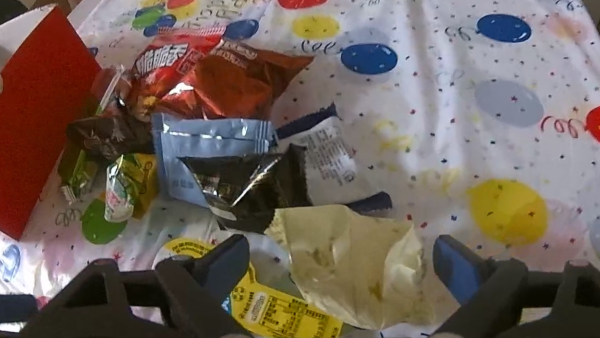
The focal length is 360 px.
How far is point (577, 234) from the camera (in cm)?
16.9
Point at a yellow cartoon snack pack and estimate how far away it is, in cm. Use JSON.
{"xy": [263, 309], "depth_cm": 16.4}
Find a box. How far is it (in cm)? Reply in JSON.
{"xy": [42, 88], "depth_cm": 23.4}
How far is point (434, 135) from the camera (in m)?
0.219
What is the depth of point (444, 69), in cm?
25.0
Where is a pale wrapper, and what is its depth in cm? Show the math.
Pixel: (359, 269)
Endpoints: (290, 273), (424, 259)
Span in the image = √((424 − 290)² + (273 − 259)²) = 135 px
Real span ≈ 4.8 cm
Depth = focal length × real span / span in the image = 360 × 4.8 / 135 = 12.8 cm
